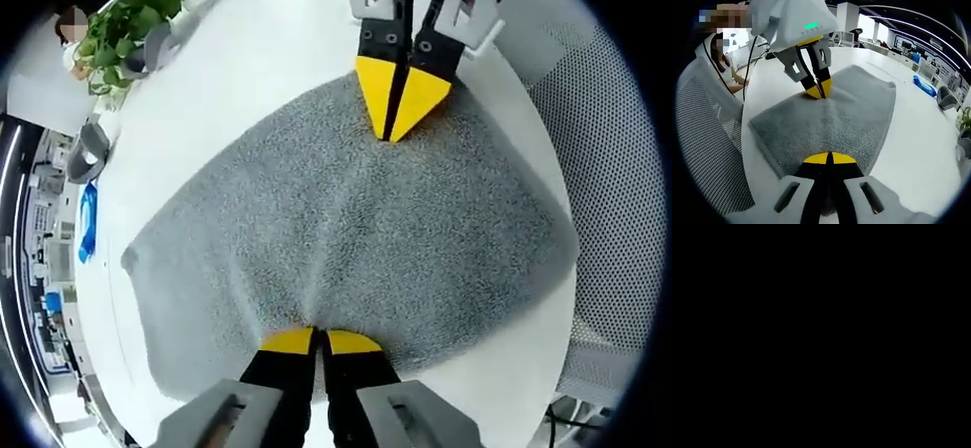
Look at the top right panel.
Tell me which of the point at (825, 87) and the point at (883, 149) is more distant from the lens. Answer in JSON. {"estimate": "point at (825, 87)"}
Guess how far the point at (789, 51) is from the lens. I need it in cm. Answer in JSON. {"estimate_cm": 11.1}
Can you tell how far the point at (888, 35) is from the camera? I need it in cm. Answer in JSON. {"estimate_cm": 402.3}
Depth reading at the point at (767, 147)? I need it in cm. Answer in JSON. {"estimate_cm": 11.3}
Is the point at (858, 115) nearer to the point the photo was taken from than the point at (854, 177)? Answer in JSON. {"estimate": false}
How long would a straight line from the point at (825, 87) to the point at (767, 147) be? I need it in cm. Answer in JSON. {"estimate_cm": 14.0}
